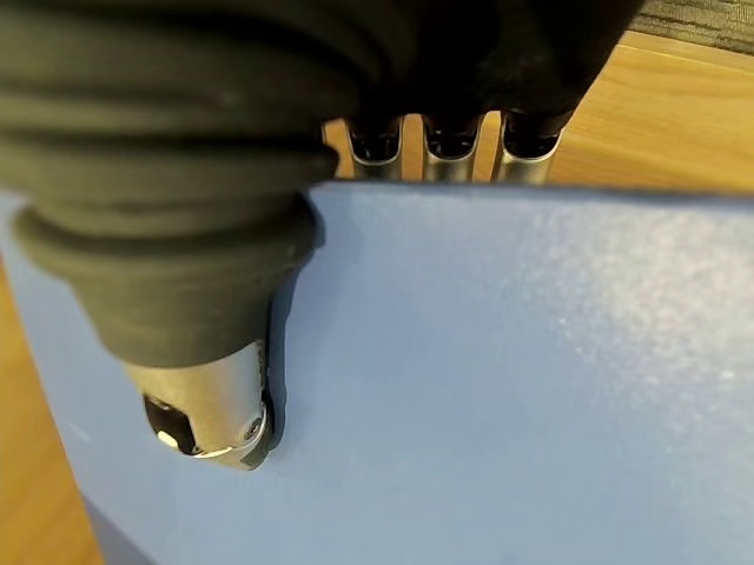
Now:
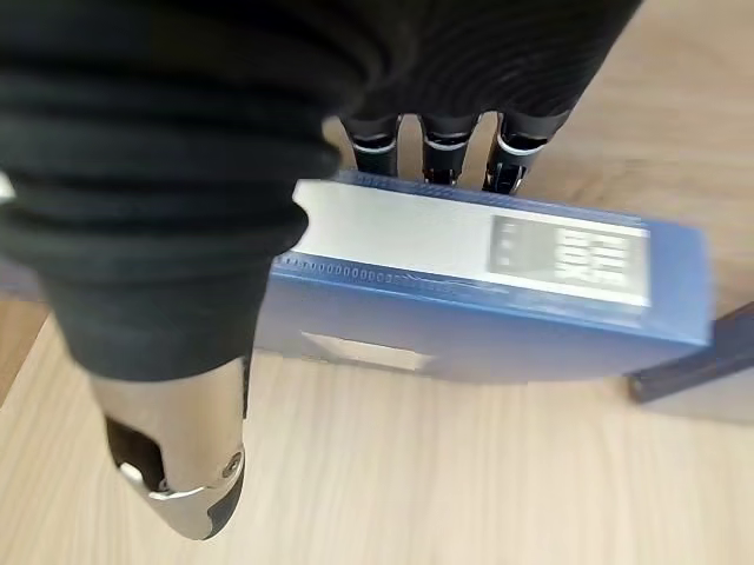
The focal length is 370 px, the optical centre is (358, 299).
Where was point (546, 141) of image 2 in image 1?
on the gripper
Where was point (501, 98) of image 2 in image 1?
on the gripper
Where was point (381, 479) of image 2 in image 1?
out of view
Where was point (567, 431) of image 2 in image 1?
out of view
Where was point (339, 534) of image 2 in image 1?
out of view
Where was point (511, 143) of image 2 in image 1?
on the gripper
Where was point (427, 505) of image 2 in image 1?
out of view
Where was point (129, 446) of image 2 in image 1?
on the gripper
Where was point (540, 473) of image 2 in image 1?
out of view
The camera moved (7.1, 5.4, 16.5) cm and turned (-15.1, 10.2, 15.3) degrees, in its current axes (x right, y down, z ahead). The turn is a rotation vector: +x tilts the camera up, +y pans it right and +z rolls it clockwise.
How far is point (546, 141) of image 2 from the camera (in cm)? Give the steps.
Match in image 1: it moves with the camera, so can't triangulate
Depth by eye ~ 12.0 cm
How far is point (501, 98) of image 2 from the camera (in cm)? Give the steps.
Match in image 1: it moves with the camera, so can't triangulate
Depth by eye ~ 8.8 cm
